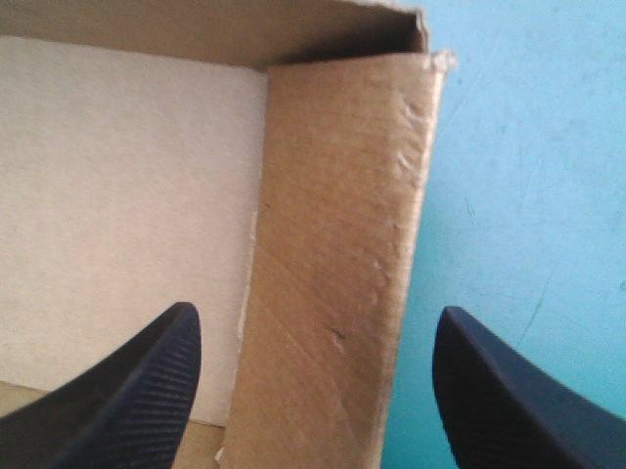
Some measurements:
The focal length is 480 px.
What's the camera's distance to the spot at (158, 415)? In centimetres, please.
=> 9.5cm from the camera.
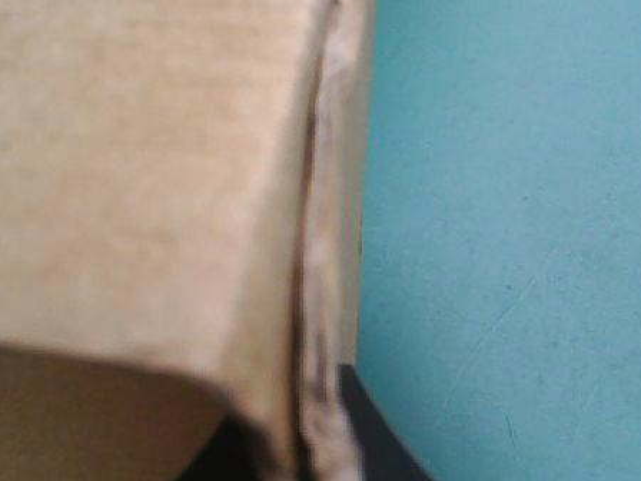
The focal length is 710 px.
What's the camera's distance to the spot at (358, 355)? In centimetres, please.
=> 29.4cm from the camera.
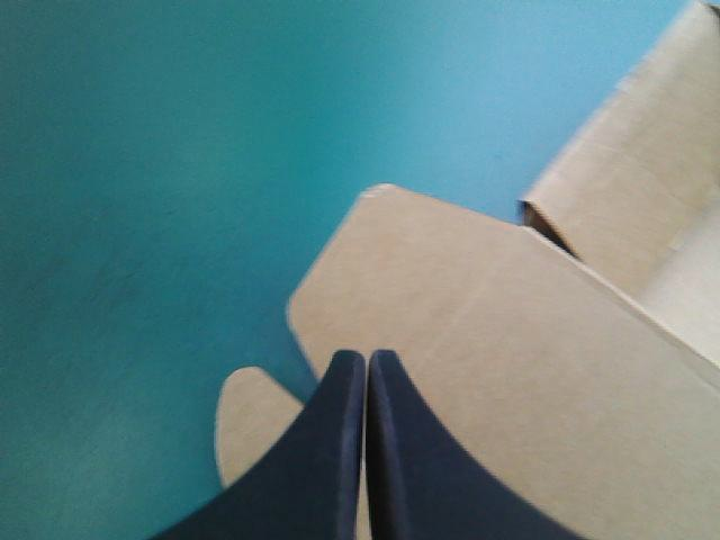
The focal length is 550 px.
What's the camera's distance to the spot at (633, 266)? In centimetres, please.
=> 40.0cm from the camera.
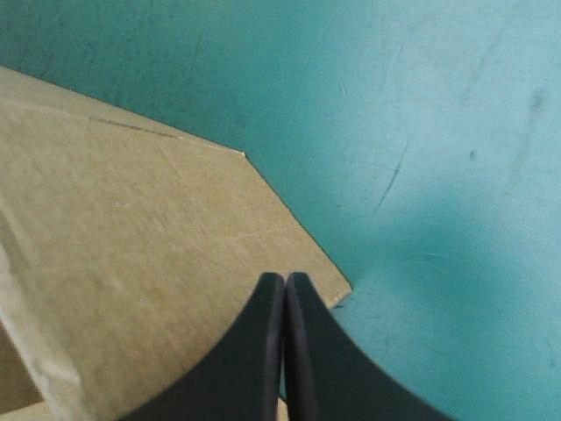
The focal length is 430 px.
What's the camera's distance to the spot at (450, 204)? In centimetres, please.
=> 22.2cm from the camera.
